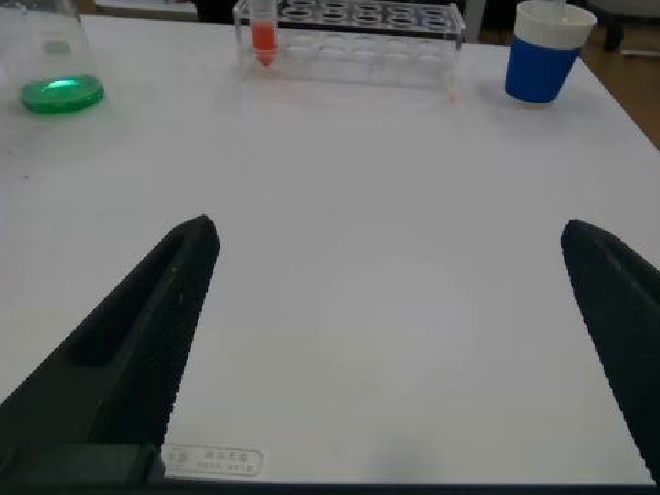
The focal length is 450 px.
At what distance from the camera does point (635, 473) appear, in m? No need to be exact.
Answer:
about 0.21m
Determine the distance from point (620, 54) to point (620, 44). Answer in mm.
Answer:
about 185mm
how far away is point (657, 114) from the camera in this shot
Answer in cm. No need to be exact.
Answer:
about 205cm
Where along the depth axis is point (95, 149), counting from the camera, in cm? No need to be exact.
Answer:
about 40cm
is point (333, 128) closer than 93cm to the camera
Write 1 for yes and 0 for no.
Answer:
1
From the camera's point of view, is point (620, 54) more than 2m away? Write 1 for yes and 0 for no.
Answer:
1
